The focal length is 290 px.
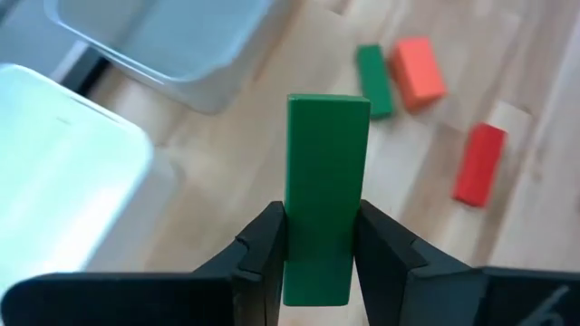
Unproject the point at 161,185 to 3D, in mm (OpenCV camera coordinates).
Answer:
(-102, 16, 230)

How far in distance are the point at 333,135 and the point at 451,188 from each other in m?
0.226

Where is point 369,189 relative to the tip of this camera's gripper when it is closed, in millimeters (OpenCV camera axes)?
(60, 3, 155)

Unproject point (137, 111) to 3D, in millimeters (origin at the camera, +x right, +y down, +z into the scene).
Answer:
(-150, -52, 284)

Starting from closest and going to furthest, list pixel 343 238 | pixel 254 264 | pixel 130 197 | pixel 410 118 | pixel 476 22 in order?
pixel 254 264 → pixel 343 238 → pixel 130 197 → pixel 410 118 → pixel 476 22

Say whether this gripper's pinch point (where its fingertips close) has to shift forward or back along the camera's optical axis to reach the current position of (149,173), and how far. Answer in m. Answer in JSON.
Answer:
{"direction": "forward", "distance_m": 0.087}

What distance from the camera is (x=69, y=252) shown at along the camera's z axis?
251 millimetres

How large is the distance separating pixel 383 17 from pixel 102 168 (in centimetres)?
31.6

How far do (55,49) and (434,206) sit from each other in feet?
1.312

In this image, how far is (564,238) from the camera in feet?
0.843

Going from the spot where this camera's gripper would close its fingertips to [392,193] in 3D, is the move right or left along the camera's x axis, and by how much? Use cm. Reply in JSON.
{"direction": "right", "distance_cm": 8.1}

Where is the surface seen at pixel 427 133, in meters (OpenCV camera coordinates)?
(0.129, -0.030, 0.278)

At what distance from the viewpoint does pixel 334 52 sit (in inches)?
11.70

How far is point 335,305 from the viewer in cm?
10.1

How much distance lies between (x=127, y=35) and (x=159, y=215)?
0.184m

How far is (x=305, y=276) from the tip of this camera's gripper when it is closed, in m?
0.022

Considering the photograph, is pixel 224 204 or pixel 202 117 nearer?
pixel 224 204

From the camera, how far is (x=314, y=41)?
30.1 cm

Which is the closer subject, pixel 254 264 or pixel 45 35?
pixel 254 264

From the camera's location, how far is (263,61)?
0.296 m

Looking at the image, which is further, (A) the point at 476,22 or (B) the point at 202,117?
(A) the point at 476,22

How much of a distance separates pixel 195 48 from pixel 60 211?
0.196 m

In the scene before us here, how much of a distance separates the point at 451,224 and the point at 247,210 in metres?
0.181

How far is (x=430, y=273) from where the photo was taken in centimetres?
6.0

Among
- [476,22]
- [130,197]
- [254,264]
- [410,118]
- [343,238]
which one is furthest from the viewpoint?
[476,22]

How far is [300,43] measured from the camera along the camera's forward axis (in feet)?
0.987

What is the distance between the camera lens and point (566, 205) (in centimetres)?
26.4
